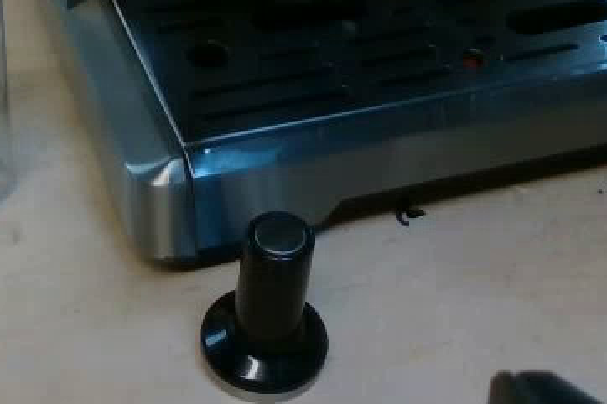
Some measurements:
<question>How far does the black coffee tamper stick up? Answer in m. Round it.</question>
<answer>Approximately 0.07 meters</answer>
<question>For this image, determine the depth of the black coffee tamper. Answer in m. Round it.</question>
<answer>Approximately 0.38 meters</answer>
